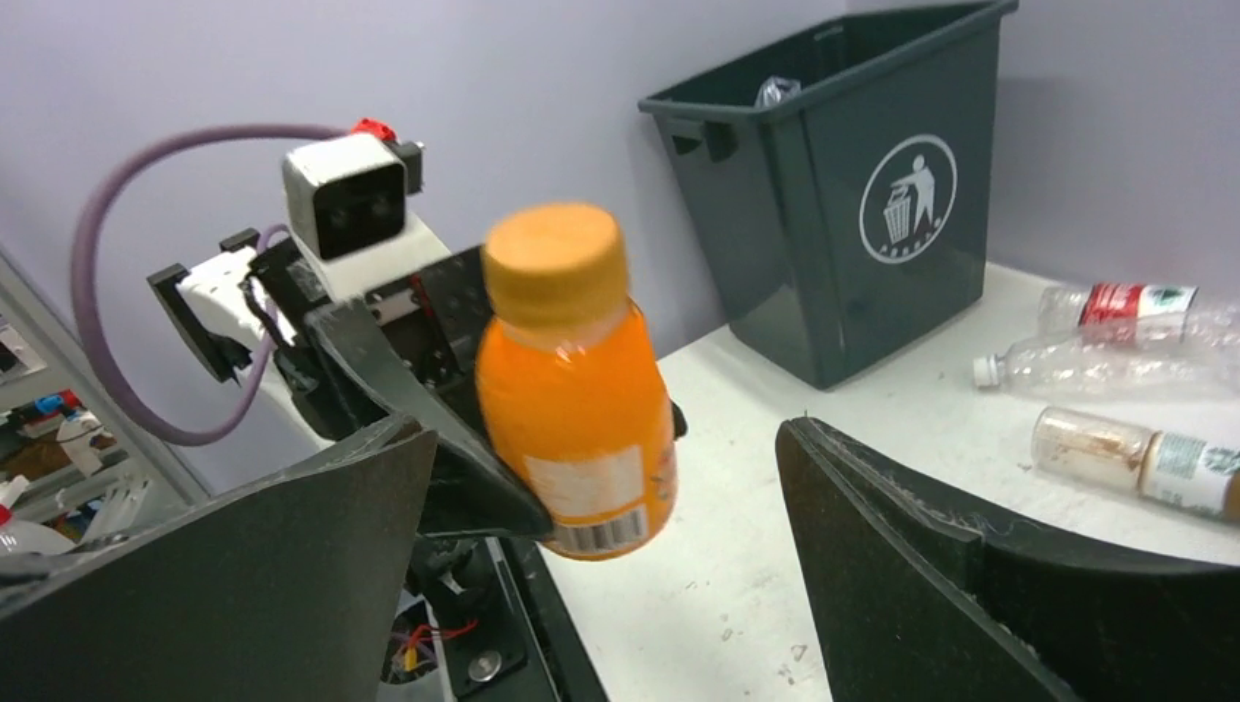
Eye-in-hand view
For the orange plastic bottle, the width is 0.056 meters.
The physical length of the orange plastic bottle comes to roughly 0.116 meters.
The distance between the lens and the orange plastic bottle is 0.180 meters.
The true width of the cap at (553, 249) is 0.039 meters.
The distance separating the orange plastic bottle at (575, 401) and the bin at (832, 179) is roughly 0.504 meters.
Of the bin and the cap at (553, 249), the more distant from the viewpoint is the bin.
